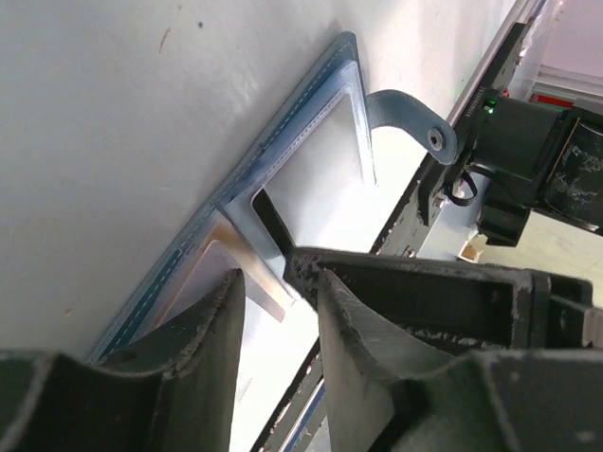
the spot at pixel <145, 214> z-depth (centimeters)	10.7
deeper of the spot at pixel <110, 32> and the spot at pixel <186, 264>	spot at pixel <186, 264>
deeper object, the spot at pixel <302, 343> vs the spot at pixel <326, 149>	spot at pixel <302, 343>
